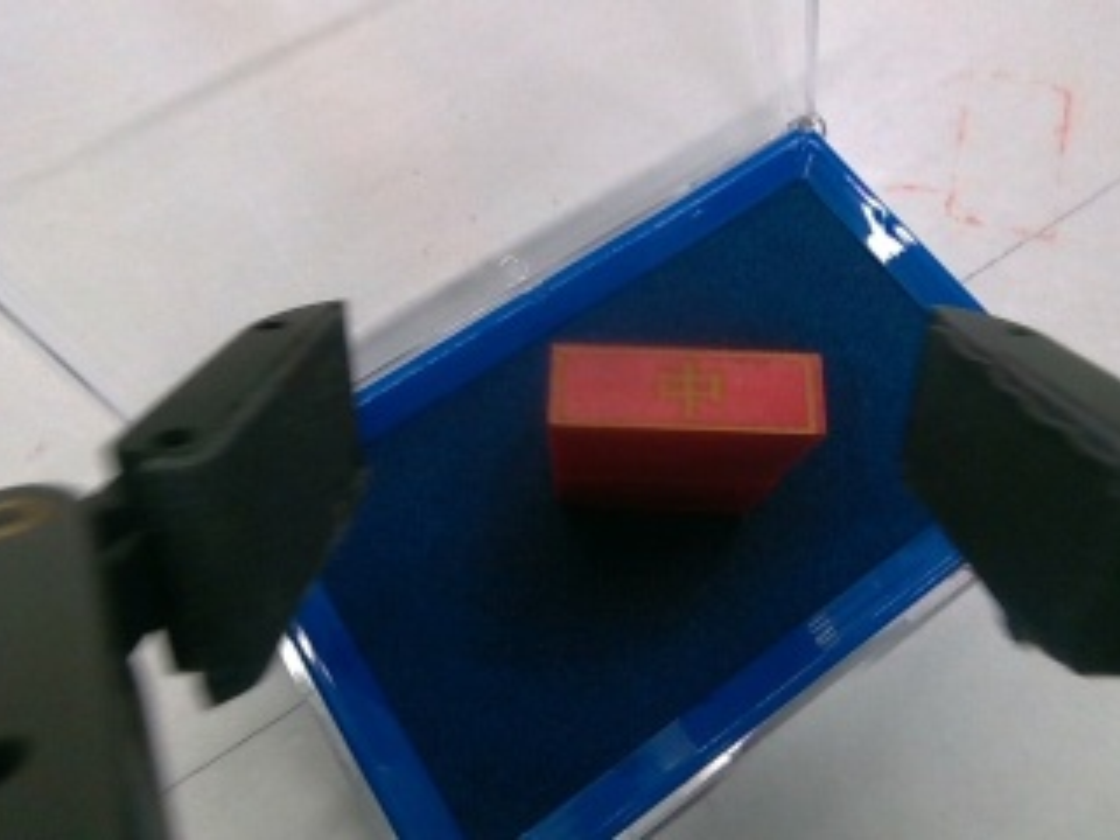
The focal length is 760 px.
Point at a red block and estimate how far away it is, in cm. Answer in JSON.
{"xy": [687, 425], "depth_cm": 9.9}
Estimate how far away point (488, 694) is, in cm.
11.9
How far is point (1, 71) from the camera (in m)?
0.18
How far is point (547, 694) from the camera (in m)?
0.12
